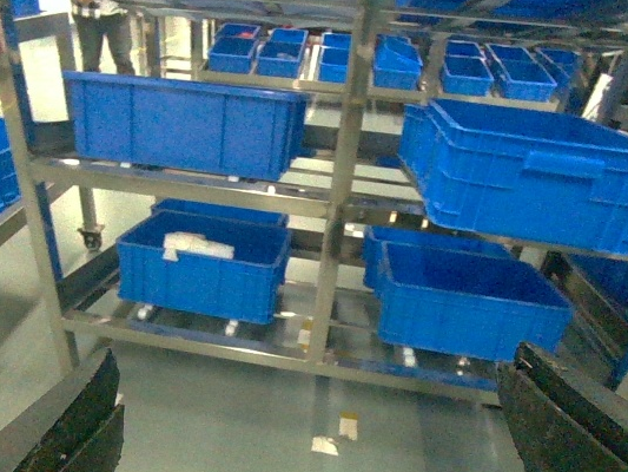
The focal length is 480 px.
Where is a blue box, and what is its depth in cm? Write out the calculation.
Position in the image: (170, 123)
Endpoints: (177, 168), (186, 81)
Size in the image = √((186 - 177)² + (168 - 81)²) = 87 px
Physical size ≈ 17.3 cm
Depth = focal length · physical size / size in the image = 480 · 17.3 / 87 = 95.4 cm
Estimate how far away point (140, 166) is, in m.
1.022
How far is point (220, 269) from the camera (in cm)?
118.4
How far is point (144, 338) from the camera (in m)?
1.174
